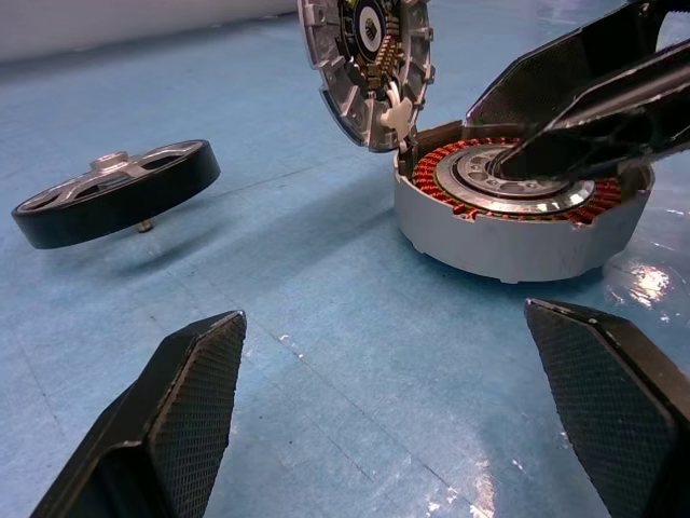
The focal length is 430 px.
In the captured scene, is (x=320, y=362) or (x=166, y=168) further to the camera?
(x=166, y=168)

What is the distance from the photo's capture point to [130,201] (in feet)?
0.508

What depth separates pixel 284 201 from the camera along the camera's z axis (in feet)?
0.710

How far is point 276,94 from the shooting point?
0.347m

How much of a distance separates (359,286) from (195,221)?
91 mm

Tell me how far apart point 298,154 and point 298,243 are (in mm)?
89

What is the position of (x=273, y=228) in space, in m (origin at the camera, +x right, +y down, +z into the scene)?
(-0.033, -0.016, 0.198)

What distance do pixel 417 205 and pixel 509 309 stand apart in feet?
0.167

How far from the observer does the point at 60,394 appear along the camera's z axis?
0.134 meters

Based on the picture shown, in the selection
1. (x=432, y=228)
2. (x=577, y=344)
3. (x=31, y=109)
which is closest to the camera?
(x=577, y=344)

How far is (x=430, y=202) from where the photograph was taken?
14.6cm

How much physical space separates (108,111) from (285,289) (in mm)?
271

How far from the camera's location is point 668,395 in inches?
2.40

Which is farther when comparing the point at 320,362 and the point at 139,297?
the point at 139,297

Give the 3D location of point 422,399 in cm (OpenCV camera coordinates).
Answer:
(2.4, 4.2, 13.0)

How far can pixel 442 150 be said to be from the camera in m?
0.195

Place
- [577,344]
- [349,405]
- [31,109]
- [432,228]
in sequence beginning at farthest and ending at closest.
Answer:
[31,109] > [432,228] > [349,405] > [577,344]

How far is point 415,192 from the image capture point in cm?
15.2

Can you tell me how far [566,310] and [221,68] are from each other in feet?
1.389

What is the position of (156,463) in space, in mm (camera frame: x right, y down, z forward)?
(-27, 29, 61)

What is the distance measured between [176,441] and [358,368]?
7.8 centimetres

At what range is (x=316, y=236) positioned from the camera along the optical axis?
7.55 inches

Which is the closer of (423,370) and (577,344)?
(577,344)
